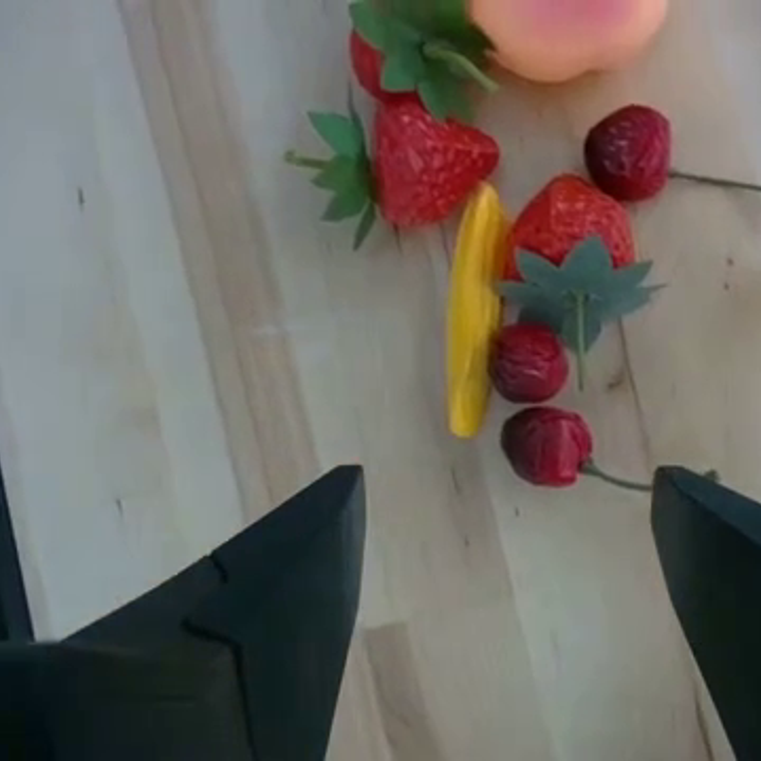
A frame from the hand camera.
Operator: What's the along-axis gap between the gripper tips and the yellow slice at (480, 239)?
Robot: ~8.4 cm
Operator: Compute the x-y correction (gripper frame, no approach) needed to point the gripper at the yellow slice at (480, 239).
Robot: Left: 0.6 cm, then up: 2.6 cm
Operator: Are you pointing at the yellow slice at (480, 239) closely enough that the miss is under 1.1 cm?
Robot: No
